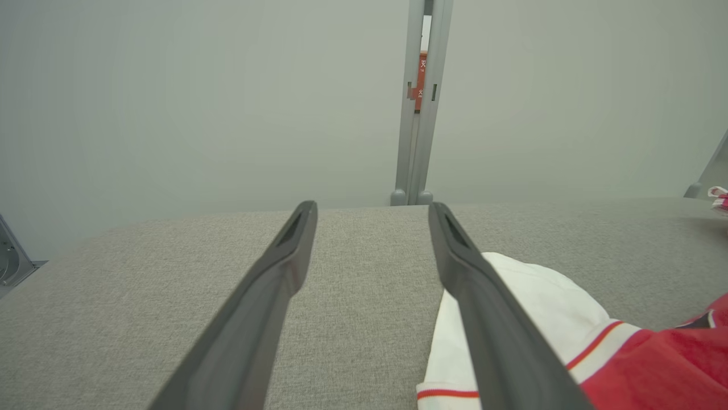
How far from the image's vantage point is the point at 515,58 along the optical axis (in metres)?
0.585

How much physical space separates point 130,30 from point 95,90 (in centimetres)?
14.9

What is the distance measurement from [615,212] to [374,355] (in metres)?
0.425

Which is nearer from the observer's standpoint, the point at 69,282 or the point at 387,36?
the point at 69,282

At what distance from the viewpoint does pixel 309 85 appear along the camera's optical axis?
22.92 inches

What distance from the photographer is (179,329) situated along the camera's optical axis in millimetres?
213

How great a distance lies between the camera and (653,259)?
297 mm

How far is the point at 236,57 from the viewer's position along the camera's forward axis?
1.784 feet

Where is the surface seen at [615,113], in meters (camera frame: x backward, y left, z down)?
(-0.666, -0.617, -0.204)

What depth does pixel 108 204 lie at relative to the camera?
0.652 m

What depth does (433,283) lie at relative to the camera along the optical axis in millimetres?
256

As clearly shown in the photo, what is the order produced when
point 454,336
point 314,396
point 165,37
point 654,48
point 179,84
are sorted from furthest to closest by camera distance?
point 654,48 → point 179,84 → point 165,37 → point 454,336 → point 314,396

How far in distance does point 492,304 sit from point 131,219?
0.864 metres

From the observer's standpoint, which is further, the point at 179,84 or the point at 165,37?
the point at 179,84

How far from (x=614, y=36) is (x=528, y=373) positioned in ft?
2.723

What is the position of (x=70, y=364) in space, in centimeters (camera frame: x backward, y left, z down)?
(-18.7, 21.2, 12.2)

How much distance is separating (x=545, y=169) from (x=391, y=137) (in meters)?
0.421

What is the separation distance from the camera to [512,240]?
32.4 centimetres

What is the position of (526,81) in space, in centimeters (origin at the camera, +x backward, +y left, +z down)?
(-60.9, -35.8, -25.4)

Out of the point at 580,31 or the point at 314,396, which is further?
the point at 580,31

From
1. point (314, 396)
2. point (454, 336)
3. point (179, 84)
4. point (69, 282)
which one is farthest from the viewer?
point (179, 84)

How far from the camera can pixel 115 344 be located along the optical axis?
0.660ft

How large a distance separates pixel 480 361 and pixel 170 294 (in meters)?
0.276
